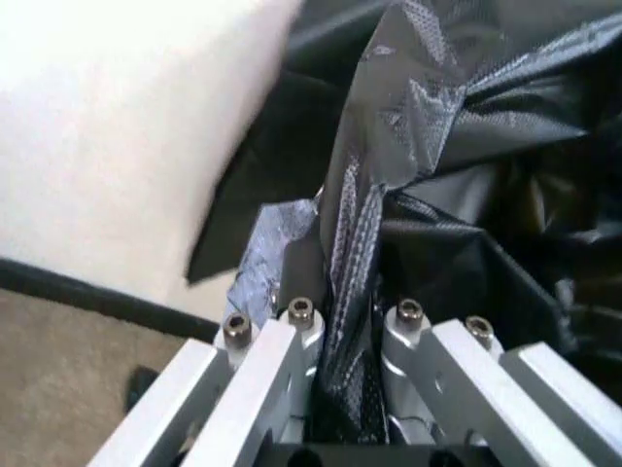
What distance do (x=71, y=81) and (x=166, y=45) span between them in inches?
4.01

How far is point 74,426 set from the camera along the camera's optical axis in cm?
42.8

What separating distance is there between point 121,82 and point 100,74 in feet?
0.059

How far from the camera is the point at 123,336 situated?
0.506 metres

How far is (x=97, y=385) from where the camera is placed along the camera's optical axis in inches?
18.09

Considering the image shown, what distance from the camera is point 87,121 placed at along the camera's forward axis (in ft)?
1.082

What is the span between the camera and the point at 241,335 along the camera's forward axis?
8.8cm

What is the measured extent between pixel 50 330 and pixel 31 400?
0.073 metres

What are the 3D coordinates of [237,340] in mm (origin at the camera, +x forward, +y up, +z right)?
(88, -22, -20)

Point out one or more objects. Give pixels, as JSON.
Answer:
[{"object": "bag", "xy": [456, 145]}]

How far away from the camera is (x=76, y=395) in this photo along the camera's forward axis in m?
0.441

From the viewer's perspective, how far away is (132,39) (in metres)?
0.275

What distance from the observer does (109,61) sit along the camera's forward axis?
285mm

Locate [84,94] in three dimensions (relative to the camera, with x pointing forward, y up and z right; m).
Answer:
(0.307, 0.104, -0.222)

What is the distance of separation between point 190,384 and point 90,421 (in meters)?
0.494
